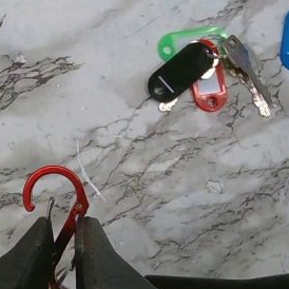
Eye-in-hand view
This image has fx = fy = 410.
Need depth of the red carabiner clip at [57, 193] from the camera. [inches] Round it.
The depth is 10 inches.
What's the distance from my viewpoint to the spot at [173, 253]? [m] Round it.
I'd estimate 0.25 metres.
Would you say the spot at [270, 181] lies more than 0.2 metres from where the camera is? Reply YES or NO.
YES
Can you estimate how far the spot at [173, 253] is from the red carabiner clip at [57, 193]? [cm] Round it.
About 8 centimetres.
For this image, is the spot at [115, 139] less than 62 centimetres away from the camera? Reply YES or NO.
YES
